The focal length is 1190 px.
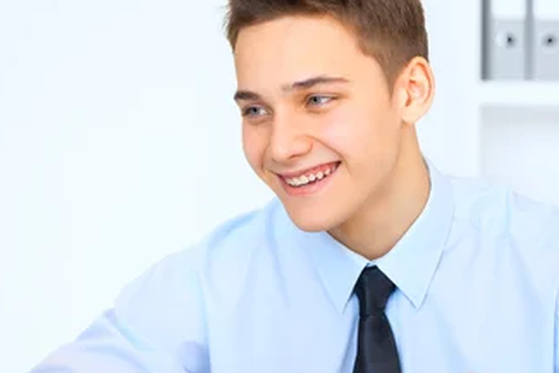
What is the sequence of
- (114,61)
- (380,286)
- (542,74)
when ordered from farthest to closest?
(114,61) > (542,74) > (380,286)

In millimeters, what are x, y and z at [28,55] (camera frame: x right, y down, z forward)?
(-650, -338, 3104)

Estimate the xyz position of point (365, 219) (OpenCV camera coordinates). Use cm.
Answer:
(12, 5, 166)

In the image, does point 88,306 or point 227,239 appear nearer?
point 227,239

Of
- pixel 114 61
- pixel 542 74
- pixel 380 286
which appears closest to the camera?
pixel 380 286

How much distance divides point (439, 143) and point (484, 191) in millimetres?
1221

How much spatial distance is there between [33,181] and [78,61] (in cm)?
33

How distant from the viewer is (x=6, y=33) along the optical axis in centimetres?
312

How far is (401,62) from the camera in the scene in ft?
5.71

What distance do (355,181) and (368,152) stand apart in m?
0.05

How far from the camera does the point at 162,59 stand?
10.0ft

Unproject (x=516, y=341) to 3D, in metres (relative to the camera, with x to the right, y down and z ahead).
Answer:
(0.32, 0.21, 1.58)

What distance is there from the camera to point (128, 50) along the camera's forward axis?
3069 millimetres

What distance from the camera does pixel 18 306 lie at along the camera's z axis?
305cm

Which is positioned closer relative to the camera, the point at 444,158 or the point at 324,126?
the point at 324,126

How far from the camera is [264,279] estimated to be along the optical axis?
5.42 ft

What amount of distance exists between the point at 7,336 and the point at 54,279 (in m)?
0.19

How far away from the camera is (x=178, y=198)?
3.00 meters

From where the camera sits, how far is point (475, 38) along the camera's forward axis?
2591mm

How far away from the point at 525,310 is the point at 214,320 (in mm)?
424

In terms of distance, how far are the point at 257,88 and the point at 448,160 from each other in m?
1.39

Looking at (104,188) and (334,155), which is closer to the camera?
(334,155)

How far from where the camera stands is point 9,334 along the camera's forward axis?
3.04 meters
